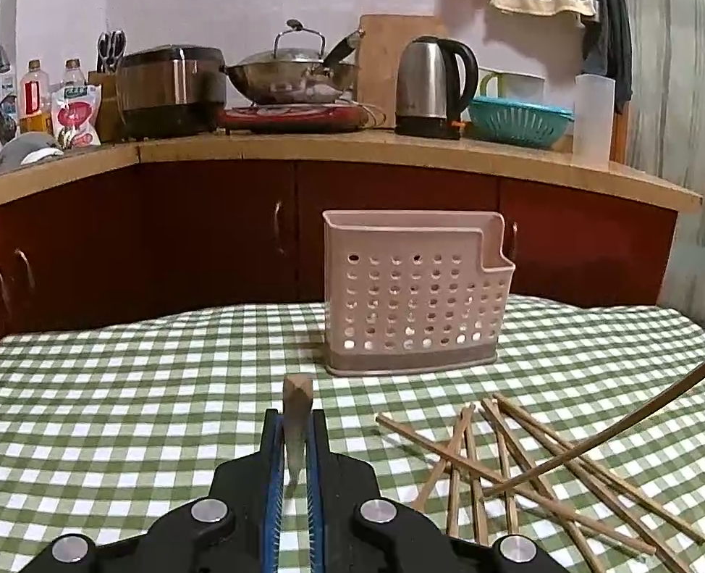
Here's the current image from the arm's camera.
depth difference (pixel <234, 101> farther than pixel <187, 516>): 107 cm.
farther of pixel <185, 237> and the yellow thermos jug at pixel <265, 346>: No yellow thermos jug in this image.
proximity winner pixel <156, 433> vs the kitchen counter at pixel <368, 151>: Pixel <156, 433>.
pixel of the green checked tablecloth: <93, 427>
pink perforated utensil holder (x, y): <412, 294>
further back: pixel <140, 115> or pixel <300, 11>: Pixel <300, 11>.
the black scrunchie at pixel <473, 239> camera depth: Can't see any black scrunchie.
